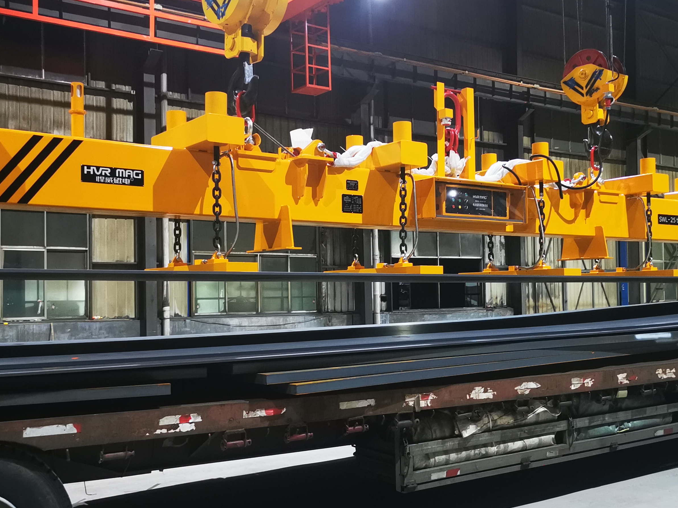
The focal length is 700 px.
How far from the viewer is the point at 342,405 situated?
10.9 feet

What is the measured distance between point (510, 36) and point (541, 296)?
6.09m

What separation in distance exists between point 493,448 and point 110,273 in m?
2.31

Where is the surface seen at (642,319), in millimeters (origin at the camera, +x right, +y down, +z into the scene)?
(2799, 609, 6399)

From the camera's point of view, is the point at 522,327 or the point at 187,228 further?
the point at 187,228

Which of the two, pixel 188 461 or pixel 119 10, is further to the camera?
pixel 119 10

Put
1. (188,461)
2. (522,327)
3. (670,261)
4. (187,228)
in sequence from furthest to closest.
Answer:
(670,261), (187,228), (522,327), (188,461)

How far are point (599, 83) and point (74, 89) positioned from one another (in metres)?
4.86

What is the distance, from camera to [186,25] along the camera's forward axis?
11.0m

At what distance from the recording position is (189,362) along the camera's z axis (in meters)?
3.05

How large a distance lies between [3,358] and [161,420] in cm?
119

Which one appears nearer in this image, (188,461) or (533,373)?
(188,461)

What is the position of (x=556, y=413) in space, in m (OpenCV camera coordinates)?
(1.33, 0.97, 4.23)

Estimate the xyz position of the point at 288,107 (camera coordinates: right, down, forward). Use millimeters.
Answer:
(-921, -2687, 12918)

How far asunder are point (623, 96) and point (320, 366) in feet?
56.2

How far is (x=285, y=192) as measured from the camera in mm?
4836

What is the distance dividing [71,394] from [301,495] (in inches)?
89.2

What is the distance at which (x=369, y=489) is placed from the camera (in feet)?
15.4

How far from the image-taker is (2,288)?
1011 cm

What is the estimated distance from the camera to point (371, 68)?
523 inches

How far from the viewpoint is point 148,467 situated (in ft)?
10.4

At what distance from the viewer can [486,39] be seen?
1607 centimetres

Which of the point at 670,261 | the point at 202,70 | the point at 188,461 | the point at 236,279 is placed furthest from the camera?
the point at 670,261
